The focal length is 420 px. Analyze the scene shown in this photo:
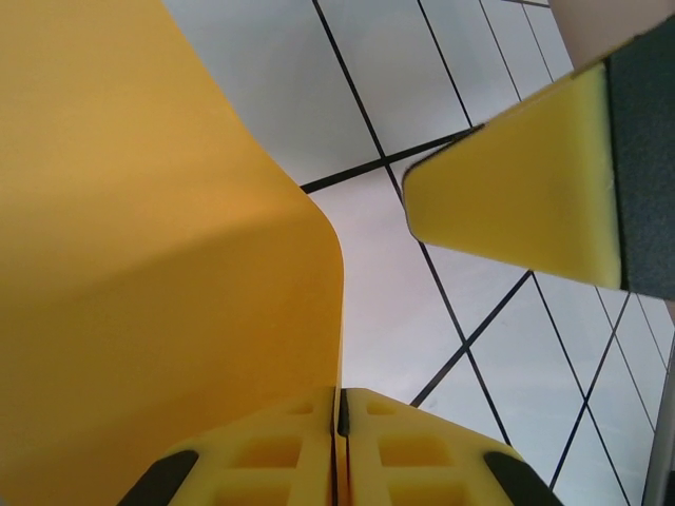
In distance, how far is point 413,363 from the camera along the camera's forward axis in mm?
182

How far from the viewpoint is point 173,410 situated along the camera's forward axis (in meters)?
0.112

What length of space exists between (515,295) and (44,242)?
0.239m

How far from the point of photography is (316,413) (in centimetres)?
7.7

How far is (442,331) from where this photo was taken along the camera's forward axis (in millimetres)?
200

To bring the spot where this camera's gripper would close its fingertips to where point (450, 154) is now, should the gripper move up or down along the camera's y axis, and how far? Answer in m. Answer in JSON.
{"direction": "up", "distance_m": 0.054}

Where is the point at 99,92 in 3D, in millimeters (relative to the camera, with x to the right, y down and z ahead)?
(-68, -47, 119)

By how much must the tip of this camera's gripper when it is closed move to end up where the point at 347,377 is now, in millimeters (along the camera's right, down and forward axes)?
(3, 12, 63)

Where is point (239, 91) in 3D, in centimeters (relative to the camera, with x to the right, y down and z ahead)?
(-3.6, -6.1, 15.5)

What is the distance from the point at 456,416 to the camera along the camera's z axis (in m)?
0.192

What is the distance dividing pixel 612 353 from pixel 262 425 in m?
0.362

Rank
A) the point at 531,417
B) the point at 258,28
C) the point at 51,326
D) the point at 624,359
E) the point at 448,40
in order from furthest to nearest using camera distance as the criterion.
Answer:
the point at 624,359, the point at 448,40, the point at 531,417, the point at 258,28, the point at 51,326

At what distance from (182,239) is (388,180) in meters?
0.108

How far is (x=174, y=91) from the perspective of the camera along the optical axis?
0.444ft

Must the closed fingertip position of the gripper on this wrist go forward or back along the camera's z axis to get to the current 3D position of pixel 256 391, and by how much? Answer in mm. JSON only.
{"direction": "forward", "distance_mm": 35}

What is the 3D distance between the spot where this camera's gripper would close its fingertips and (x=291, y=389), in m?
0.047

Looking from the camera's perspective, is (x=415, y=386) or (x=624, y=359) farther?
(x=624, y=359)

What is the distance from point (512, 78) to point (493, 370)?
24.1cm

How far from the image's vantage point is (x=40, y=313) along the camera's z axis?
98mm

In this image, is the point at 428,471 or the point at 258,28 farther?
the point at 258,28

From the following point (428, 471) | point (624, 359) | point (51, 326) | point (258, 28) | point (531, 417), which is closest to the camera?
point (428, 471)

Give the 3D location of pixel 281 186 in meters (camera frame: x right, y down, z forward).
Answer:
(-0.020, -0.026, 0.155)

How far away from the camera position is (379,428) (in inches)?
2.80

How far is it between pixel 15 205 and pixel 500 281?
0.231 m

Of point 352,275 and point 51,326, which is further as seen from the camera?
point 352,275

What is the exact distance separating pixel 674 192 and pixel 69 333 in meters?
0.126

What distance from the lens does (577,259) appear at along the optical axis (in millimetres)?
68
